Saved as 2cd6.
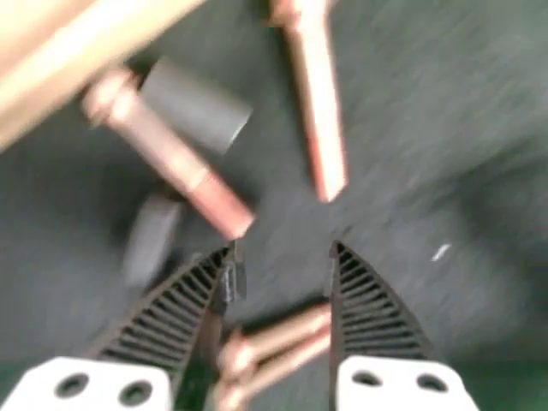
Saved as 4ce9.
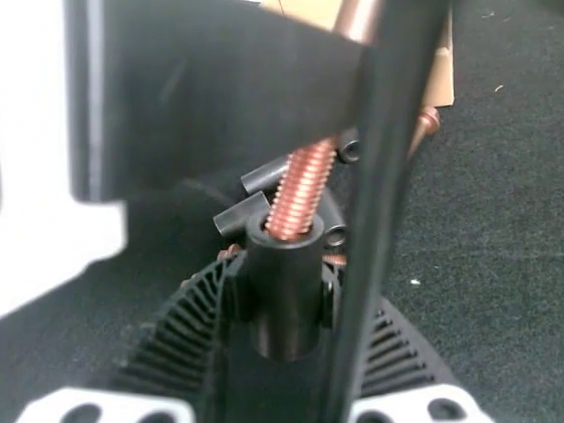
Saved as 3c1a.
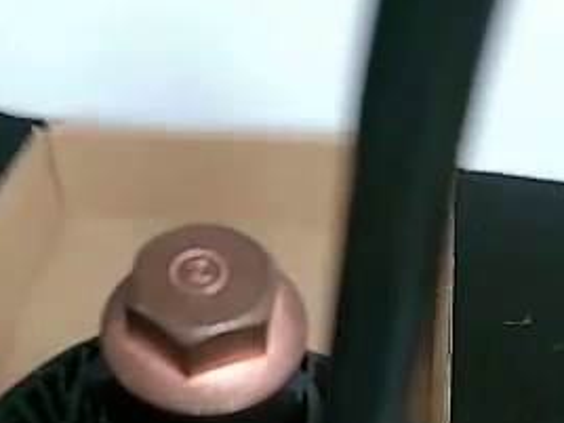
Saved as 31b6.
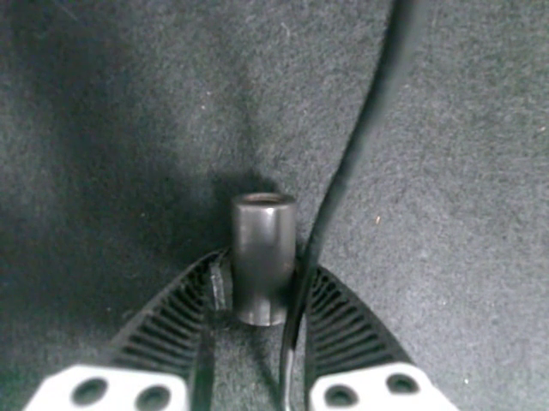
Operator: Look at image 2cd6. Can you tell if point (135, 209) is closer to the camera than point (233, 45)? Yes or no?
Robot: no
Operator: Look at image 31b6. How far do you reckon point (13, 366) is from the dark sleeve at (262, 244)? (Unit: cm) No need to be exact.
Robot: 9 cm
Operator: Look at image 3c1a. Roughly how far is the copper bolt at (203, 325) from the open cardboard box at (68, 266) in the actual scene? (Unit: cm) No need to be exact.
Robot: 27 cm
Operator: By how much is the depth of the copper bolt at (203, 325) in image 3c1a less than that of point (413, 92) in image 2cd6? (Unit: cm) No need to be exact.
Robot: 3 cm
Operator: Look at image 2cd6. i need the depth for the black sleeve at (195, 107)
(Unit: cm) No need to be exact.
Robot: 13 cm
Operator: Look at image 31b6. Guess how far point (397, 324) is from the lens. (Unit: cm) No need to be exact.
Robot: 13 cm
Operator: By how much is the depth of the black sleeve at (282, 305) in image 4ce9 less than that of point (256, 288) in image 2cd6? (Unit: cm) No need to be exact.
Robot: 5 cm
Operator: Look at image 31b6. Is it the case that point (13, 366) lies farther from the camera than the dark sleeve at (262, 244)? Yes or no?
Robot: yes
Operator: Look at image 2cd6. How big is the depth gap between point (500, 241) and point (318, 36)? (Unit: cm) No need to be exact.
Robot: 3 cm
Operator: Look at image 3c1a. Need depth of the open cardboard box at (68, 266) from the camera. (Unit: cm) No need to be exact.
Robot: 36 cm
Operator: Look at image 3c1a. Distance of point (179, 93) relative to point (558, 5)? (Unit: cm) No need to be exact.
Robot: 15 cm
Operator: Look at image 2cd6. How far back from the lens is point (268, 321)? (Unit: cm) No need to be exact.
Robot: 17 cm
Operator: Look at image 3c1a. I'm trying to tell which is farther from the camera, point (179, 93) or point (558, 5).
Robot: point (179, 93)
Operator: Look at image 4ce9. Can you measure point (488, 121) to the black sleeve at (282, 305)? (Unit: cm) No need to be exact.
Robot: 20 cm
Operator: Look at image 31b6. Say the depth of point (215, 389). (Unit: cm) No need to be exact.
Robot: 13 cm
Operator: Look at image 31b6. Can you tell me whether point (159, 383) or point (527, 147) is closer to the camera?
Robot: point (159, 383)
